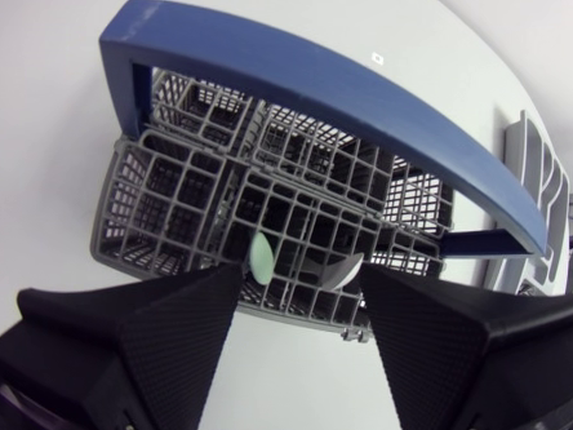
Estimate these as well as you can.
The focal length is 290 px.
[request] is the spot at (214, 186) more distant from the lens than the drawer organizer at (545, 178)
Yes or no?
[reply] no
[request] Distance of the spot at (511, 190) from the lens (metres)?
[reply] Depth: 0.080 metres.
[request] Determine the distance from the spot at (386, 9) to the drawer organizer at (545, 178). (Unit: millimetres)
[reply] approx 462 millimetres
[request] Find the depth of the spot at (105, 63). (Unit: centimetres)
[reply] Maybe 6.3 centimetres.
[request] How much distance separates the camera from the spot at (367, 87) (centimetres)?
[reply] Roughly 6.1 centimetres from the viewpoint.
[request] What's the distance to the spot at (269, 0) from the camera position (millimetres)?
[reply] Somewhere near 289 millimetres.
